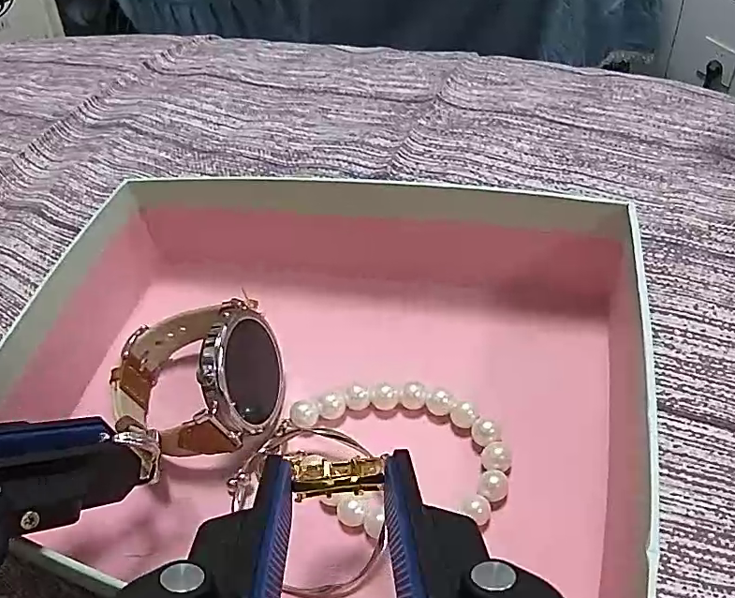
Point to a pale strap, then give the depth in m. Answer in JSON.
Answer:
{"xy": [183, 329], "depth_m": 0.203}

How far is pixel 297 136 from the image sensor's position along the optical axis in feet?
1.020

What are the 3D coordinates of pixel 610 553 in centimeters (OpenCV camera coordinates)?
(6.6, 6.7, 13.3)

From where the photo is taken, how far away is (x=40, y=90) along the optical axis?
39.0cm

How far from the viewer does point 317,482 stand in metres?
0.123

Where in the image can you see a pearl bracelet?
[418,396]

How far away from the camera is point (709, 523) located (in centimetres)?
14.3

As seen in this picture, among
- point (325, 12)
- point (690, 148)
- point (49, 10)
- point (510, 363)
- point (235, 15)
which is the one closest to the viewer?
point (510, 363)

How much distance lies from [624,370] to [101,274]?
0.192 meters

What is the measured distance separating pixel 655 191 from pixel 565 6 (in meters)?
0.592

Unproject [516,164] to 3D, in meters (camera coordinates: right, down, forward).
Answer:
(0.073, -0.066, 0.271)

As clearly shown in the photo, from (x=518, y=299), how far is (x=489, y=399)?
0.043 metres

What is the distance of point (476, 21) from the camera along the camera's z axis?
72.0cm

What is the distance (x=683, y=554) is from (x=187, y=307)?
20.5 cm

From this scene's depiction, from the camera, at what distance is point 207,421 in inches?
6.36

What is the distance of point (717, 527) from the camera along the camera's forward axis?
14.2 centimetres

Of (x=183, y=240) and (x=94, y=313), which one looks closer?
(x=94, y=313)

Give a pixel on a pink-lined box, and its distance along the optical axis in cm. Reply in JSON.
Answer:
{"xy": [637, 290], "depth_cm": 14.9}

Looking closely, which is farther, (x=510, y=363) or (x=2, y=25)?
(x=2, y=25)

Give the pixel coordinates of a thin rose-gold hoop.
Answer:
(331,586)

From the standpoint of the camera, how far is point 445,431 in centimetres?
17.9
